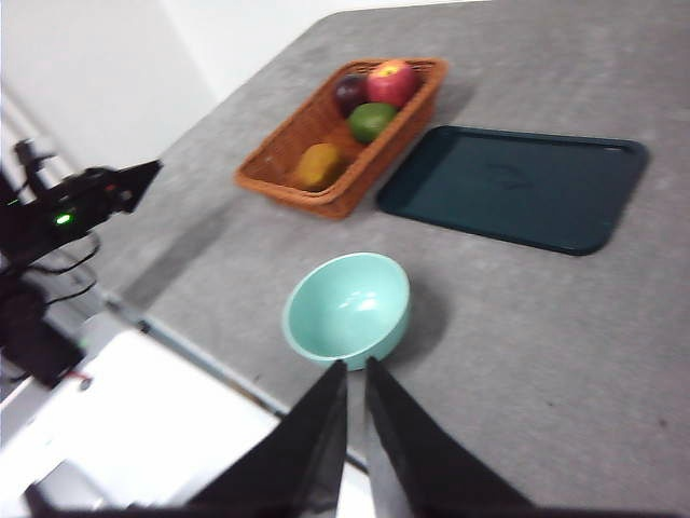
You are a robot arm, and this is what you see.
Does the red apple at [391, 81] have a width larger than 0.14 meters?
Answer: no
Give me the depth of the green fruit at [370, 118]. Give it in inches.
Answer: Depth: 25.1 inches.
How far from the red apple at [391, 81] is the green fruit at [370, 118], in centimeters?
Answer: Somewhere around 6.0 centimeters.
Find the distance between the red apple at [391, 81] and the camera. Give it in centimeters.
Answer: Approximately 64.9 centimeters.
